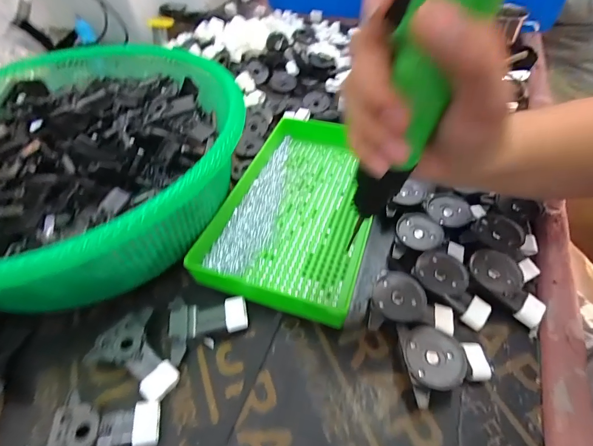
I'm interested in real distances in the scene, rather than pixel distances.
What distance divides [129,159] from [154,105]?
0.072m

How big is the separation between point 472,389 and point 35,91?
1.550 feet

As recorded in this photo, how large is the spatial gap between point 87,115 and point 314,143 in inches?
10.20

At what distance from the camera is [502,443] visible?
22.7cm

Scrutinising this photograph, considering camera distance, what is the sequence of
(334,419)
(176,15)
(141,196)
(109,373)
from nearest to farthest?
(334,419) → (109,373) → (141,196) → (176,15)

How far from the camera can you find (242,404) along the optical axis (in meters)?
0.248

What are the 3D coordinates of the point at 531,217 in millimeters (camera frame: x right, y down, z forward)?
(232, -5, 326)

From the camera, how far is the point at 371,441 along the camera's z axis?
23.1cm

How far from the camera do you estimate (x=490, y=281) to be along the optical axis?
28.3cm

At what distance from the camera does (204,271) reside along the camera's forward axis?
281 mm

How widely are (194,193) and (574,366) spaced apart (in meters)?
0.309

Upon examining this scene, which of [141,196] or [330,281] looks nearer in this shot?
[330,281]

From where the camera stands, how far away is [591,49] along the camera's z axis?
86.8cm

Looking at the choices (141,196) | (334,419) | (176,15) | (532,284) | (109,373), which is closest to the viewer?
(334,419)

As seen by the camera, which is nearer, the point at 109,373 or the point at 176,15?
the point at 109,373

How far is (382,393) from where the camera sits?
0.825 feet

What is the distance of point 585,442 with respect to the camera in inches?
8.40

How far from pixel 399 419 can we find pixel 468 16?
0.249 m

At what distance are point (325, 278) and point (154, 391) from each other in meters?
0.163

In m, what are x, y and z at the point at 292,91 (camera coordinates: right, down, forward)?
(-0.007, -0.219, 0.550)

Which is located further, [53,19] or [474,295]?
[53,19]

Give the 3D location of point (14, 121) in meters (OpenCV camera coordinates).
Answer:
(-0.278, -0.100, 0.325)

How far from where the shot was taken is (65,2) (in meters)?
0.663
